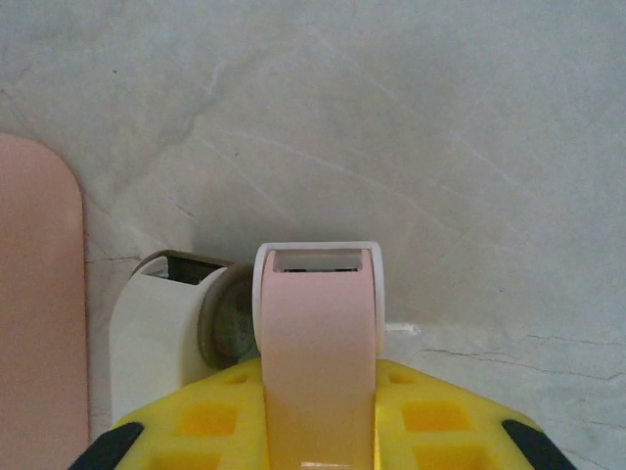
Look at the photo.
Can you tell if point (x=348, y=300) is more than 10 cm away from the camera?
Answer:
No.
